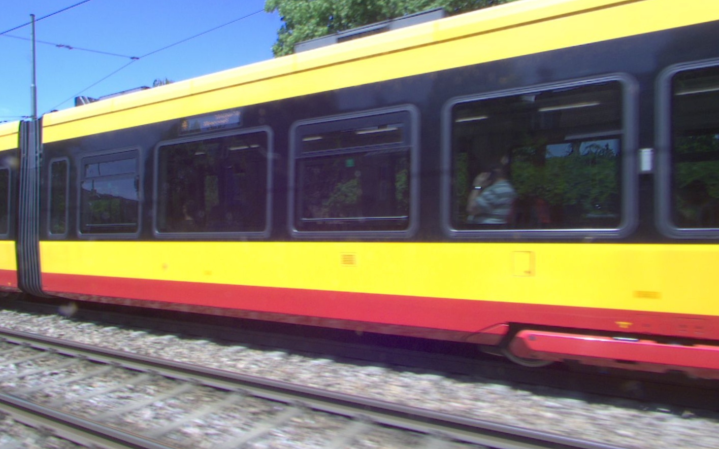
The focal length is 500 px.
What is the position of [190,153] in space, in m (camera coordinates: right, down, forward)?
(-2.31, -0.93, 6.68)

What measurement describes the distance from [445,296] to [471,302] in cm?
25

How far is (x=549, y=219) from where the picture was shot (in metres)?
4.56

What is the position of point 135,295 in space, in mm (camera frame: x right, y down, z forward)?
(-3221, 972, 6891)

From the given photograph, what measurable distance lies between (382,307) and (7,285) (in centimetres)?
761

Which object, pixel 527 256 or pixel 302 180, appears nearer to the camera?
pixel 527 256

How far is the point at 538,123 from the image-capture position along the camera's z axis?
653cm

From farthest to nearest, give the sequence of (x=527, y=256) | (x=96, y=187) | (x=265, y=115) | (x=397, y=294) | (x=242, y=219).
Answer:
(x=96, y=187)
(x=242, y=219)
(x=265, y=115)
(x=397, y=294)
(x=527, y=256)

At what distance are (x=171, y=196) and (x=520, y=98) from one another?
4459mm

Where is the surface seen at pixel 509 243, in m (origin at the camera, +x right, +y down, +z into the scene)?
(1.31, 0.16, 4.50)

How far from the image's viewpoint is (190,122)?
6.44 meters

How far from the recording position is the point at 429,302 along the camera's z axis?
4.88 metres

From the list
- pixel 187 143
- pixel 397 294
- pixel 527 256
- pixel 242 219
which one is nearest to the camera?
pixel 527 256

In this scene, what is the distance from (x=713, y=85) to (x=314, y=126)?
352 cm

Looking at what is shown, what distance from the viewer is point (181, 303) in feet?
21.2

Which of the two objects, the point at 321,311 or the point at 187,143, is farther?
the point at 187,143

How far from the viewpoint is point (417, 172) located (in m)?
7.40

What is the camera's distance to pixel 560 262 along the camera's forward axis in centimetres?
438

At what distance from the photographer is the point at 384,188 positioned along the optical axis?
23.3 feet

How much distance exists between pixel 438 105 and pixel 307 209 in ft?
5.76

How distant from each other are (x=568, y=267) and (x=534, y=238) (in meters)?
0.35

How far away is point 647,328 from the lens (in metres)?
4.08

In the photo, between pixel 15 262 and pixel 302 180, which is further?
pixel 15 262
